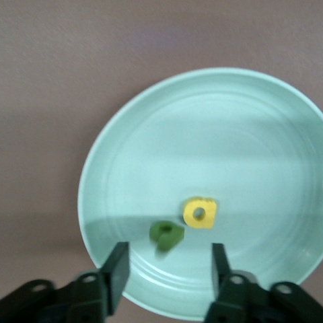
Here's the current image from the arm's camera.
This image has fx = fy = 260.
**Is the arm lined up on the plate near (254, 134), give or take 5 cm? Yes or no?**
no

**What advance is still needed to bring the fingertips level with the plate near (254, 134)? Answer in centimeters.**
about 4.4 cm

